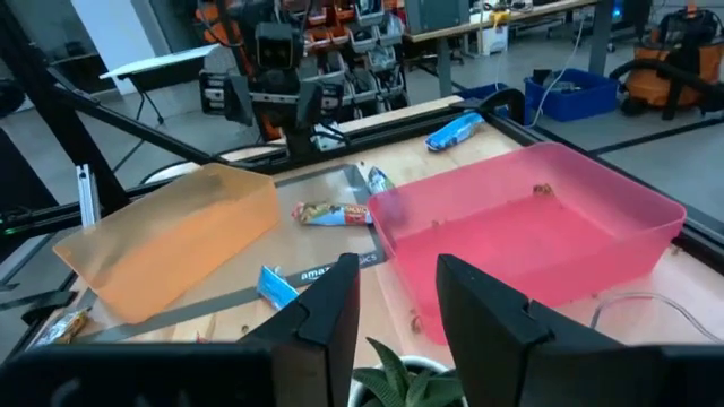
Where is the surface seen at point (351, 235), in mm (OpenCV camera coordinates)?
(-16, 40, 490)

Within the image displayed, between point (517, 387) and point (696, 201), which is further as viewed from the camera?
point (696, 201)

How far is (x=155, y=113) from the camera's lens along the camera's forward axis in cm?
453.7

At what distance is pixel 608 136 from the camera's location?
2297 millimetres

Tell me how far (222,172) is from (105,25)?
5.060 m

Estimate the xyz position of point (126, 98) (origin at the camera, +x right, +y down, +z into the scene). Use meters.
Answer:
(-3.096, -1.392, 4.731)

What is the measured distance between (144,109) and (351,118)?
373.4 cm

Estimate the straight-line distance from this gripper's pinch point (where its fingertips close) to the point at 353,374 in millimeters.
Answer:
136

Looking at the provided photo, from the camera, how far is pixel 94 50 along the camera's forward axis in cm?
454.5

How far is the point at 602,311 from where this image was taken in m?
0.324

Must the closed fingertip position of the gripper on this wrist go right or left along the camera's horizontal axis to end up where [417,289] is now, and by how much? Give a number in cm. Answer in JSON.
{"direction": "right", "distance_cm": 4.7}

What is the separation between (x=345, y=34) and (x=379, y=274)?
2027 millimetres

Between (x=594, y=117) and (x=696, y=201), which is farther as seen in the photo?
(x=594, y=117)

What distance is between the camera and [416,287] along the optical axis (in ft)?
1.279

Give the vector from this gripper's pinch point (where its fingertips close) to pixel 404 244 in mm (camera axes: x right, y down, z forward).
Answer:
(40, 30, 345)

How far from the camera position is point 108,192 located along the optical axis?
0.650 metres

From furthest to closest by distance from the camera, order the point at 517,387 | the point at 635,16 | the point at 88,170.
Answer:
the point at 635,16 > the point at 88,170 > the point at 517,387

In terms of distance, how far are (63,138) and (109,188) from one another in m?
0.103

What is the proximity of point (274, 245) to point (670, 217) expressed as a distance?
1.445ft

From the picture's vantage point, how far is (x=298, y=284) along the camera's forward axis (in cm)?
43.0

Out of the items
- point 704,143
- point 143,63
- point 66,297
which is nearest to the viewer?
point 66,297

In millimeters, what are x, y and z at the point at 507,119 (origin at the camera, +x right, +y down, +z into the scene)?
(262, -157, 663)

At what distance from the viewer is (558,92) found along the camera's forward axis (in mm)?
2551

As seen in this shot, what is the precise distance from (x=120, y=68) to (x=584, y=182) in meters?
5.329

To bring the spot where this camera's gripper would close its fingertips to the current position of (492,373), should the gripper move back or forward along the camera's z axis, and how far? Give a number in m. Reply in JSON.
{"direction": "back", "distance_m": 0.038}

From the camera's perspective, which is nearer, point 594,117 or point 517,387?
point 517,387

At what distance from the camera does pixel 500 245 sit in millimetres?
419
